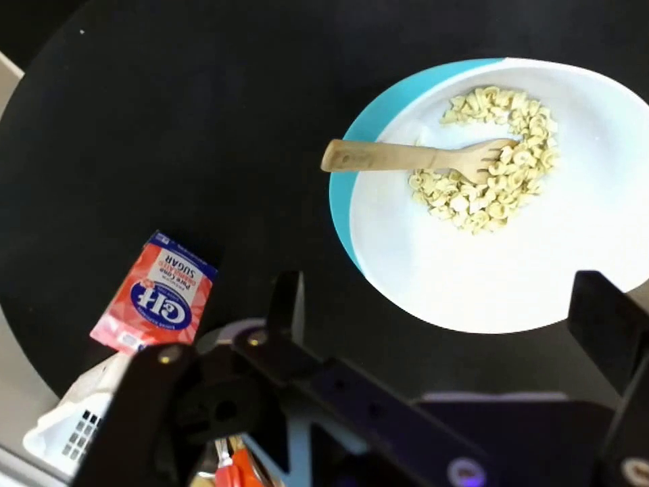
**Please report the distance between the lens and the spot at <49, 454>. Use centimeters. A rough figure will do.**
70 centimeters

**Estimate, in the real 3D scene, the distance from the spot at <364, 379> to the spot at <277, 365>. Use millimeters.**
21 millimeters

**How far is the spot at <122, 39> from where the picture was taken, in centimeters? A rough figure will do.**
52 centimeters

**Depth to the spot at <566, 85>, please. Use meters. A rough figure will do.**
0.43 meters

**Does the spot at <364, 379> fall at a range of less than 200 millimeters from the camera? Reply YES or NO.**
YES

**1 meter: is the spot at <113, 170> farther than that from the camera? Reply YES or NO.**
NO

